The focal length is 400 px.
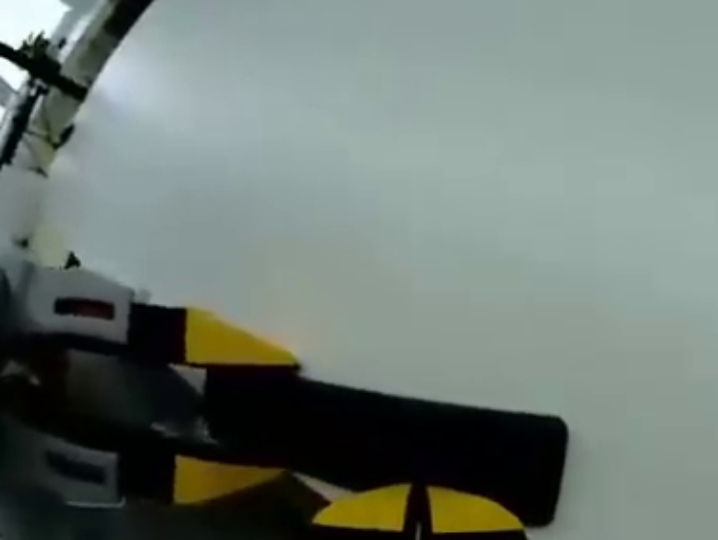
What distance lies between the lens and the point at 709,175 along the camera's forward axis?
0.107 metres

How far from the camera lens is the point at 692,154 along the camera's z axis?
0.112m

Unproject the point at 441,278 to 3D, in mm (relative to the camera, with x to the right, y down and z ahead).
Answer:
(31, 3, 150)

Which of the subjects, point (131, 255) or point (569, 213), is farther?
point (131, 255)

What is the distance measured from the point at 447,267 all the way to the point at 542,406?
0.062 m

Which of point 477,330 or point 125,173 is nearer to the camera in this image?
point 477,330

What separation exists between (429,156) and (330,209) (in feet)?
0.168

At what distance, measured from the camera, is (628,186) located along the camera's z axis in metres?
0.123

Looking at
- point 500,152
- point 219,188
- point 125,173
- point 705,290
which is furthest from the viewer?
point 125,173

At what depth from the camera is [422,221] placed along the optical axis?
0.161m

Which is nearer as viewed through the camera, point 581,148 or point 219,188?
point 581,148

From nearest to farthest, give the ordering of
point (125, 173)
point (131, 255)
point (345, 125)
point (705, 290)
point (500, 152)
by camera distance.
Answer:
point (705, 290)
point (500, 152)
point (345, 125)
point (131, 255)
point (125, 173)

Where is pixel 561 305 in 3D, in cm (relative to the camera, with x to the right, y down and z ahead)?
(6.9, 1.2, 12.5)

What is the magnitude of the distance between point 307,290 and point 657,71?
18.6cm

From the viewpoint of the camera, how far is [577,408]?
113 millimetres

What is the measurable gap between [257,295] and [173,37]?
0.404 meters

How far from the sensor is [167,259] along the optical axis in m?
0.240

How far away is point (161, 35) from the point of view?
16.95 inches

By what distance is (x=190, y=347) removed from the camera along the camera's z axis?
0.136 metres

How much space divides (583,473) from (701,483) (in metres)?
0.044

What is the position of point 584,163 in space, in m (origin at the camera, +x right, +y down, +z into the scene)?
(0.085, -0.042, 0.134)

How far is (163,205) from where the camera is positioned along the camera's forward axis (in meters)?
0.263

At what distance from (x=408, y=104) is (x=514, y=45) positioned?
0.200ft
